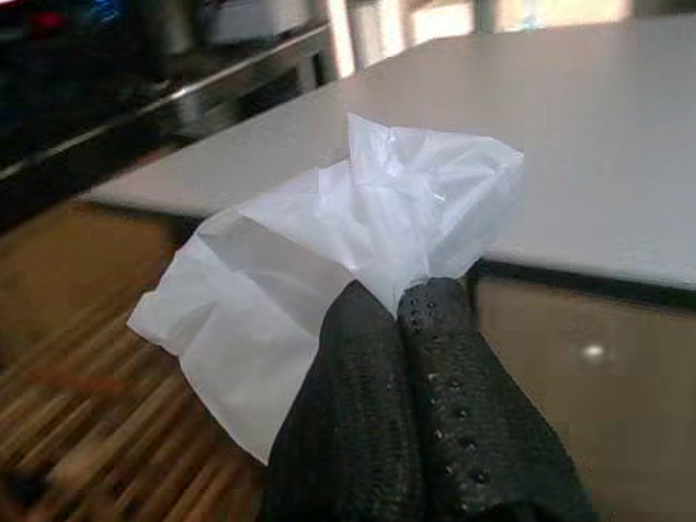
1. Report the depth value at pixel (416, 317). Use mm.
76
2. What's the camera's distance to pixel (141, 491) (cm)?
71.8
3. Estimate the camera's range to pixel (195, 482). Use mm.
763
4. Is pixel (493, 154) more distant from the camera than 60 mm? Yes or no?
Yes
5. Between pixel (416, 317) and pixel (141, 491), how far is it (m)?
0.748
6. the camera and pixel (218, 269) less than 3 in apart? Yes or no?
No
